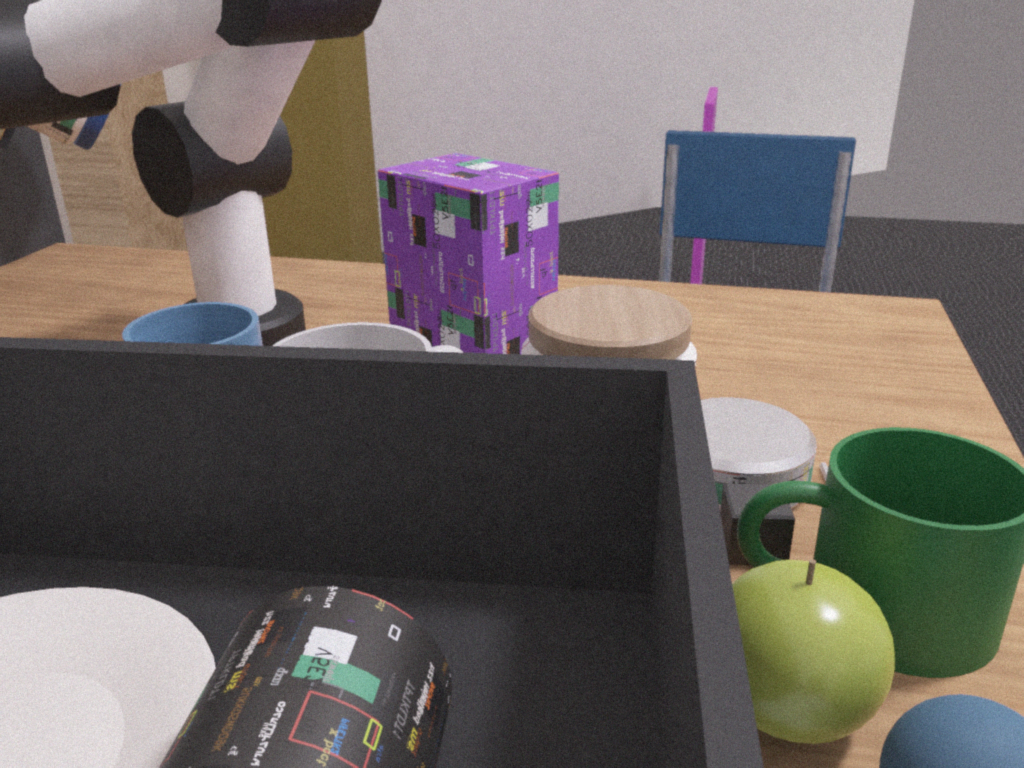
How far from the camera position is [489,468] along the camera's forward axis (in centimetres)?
40.3

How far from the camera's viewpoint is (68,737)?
13.58 inches

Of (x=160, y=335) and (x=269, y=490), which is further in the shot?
(x=160, y=335)

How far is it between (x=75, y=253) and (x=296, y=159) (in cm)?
231.1

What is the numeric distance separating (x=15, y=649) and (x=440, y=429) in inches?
8.06

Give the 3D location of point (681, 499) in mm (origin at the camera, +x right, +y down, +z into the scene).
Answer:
(54, 37, 285)

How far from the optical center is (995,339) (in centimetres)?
308.6

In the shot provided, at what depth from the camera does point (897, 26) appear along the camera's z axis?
5.08 metres

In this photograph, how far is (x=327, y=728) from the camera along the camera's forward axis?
25.3 centimetres

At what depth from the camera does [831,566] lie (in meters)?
0.39

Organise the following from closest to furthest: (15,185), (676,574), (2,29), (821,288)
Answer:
(676,574), (2,29), (15,185), (821,288)

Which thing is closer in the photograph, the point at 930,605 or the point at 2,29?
the point at 930,605

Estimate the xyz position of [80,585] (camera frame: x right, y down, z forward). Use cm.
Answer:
(-21.1, 9.8, 43.5)

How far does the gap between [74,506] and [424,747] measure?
0.25m

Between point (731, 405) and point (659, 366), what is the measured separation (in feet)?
0.55

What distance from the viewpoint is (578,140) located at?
14.322ft

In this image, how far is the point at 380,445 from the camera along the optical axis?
40.5 centimetres
